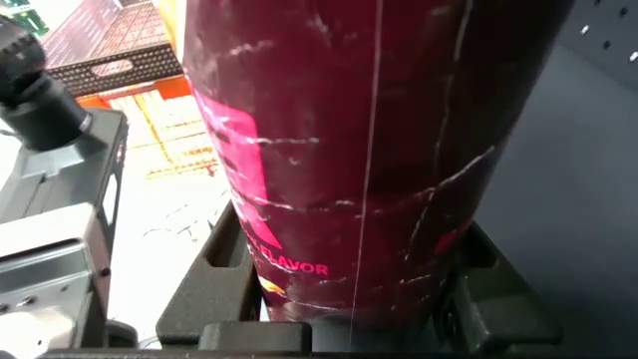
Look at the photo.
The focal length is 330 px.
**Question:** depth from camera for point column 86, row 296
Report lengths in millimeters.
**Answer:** 328 millimeters

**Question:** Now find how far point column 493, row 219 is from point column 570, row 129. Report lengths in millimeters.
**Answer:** 110 millimeters

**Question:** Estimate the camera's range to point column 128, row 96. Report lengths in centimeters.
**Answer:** 66.0 centimeters

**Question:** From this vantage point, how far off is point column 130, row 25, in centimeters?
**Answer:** 88.1 centimeters

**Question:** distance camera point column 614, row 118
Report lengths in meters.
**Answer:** 0.244 meters

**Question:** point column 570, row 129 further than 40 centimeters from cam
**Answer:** No

